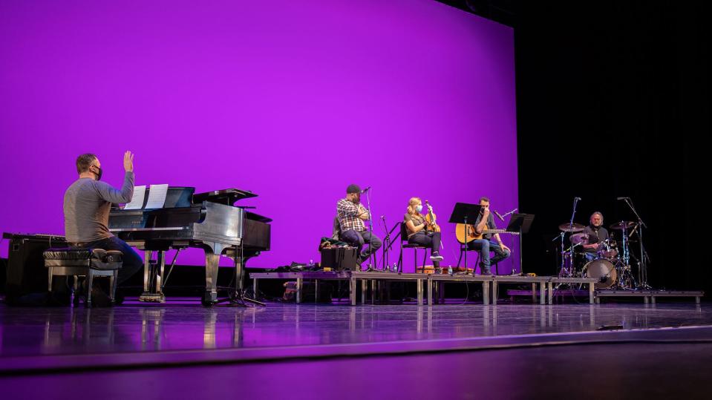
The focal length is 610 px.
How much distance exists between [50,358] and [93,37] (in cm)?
567

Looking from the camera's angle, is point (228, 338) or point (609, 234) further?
point (609, 234)

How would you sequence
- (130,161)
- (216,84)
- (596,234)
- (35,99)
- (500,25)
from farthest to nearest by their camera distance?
(500,25)
(596,234)
(216,84)
(35,99)
(130,161)

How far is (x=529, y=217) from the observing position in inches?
276

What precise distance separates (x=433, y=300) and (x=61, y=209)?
13.4ft

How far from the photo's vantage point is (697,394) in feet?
3.43

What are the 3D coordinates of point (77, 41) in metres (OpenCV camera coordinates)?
(-2.69, -1.54, 5.90)

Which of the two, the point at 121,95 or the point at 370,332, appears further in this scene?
the point at 121,95

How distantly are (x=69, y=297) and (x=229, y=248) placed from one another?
1255 millimetres

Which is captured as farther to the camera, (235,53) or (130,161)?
(235,53)

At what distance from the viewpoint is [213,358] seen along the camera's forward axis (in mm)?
1179

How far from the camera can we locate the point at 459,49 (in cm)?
898

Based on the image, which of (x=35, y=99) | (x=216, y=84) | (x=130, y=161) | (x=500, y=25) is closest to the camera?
(x=130, y=161)

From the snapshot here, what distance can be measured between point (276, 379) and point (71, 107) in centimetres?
550

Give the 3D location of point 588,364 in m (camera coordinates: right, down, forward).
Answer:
(0.51, 0.36, 1.34)

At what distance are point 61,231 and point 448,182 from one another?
504cm

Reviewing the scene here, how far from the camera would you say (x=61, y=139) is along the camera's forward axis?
5707 millimetres

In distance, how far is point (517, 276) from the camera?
6461 millimetres

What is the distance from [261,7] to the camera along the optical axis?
23.4 feet

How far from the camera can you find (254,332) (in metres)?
1.77

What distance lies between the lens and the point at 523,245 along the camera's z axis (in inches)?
376

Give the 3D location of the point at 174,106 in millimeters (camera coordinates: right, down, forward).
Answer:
(-1918, -986, 6426)

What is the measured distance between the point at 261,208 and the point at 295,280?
2.99 ft
